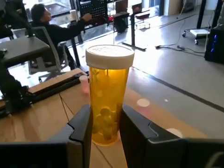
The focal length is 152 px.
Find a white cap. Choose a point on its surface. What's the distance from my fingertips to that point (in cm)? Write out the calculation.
Where the fingertips would meet: pixel (105, 110), depth ≈ 10.9 cm
White cap: pixel (109, 58), depth ≈ 7.4 cm
Forward = object depth - fingertip depth = 7.4 - 10.9 = -3.5 cm
Right of the fingertips ≈ -0.1 cm
Down from the fingertips ≈ -3.1 cm
Straight-line distance = √(forward² + right² + down²) = √((-3.5)² + (-0.1)² + (-3.1)²) = 4.7 cm
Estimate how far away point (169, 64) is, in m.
2.525
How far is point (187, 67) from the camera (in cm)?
237.2
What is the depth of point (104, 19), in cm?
243.2
